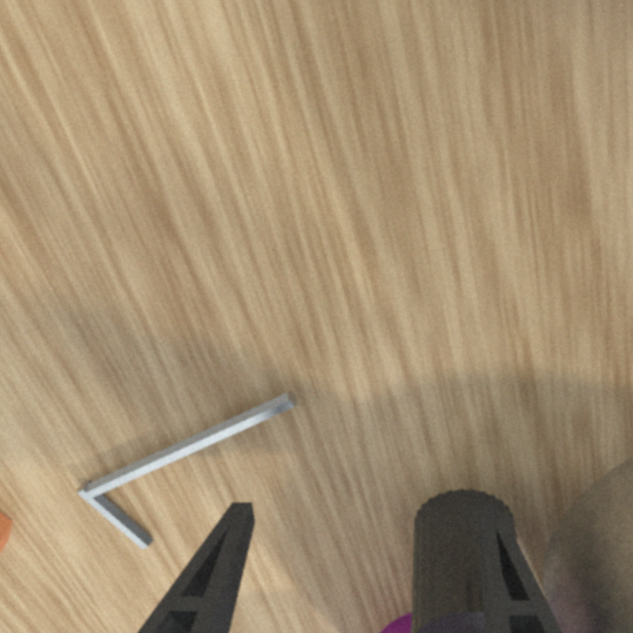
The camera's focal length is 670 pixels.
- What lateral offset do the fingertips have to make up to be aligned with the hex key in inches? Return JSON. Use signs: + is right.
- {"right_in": -1.6}
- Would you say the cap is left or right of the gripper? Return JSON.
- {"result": "right"}
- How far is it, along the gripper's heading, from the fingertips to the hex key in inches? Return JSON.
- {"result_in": 0.5}
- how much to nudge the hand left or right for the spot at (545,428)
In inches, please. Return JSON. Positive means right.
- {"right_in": 1.3}
